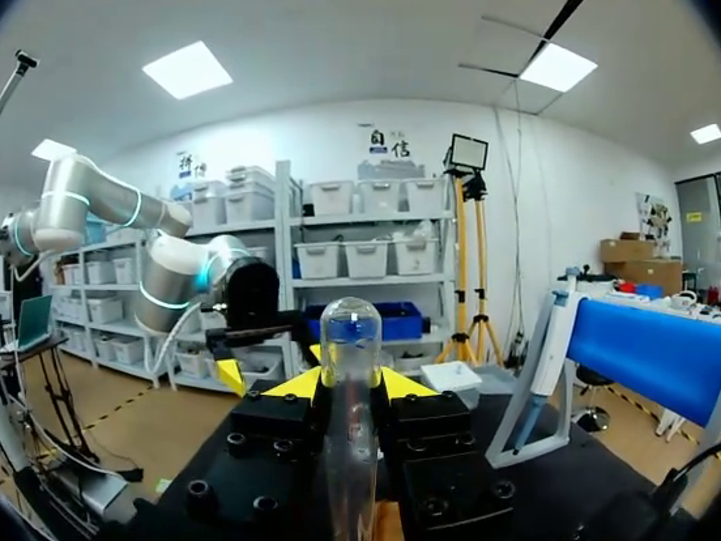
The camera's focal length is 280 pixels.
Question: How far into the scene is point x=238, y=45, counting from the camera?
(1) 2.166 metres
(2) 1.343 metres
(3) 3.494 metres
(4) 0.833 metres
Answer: (2)

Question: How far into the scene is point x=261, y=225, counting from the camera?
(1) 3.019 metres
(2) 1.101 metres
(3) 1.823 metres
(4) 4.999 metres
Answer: (3)

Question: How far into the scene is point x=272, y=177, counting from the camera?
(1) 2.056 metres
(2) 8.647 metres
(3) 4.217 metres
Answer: (1)

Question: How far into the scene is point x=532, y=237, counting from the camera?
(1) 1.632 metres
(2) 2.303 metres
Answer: (2)

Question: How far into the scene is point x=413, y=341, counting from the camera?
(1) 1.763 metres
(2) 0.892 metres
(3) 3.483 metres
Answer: (1)

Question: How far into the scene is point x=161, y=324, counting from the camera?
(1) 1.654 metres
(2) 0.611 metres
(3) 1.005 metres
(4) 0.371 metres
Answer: (4)

